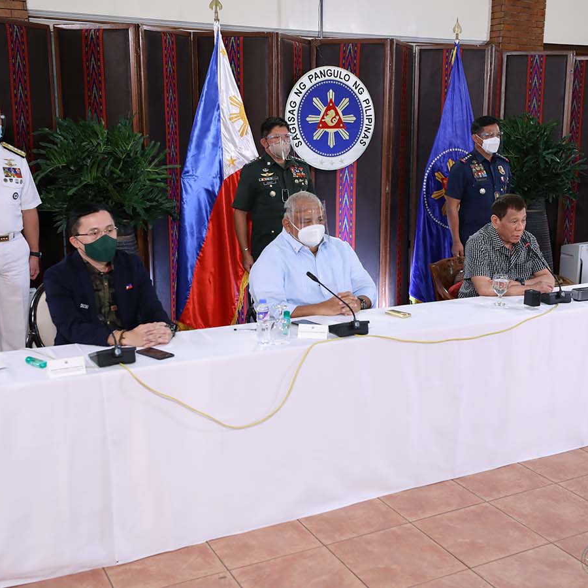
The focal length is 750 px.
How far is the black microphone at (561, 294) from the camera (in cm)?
321.3
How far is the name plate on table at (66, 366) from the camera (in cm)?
223.4
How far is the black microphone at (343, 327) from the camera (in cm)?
268.9
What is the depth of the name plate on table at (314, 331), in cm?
266.8
